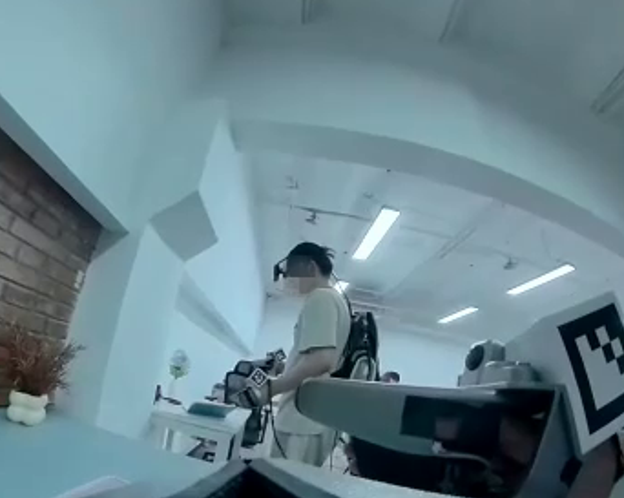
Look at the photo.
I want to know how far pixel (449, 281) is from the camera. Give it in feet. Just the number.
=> 14.8
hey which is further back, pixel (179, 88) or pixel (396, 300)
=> pixel (396, 300)
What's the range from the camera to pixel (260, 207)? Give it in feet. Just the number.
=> 11.4
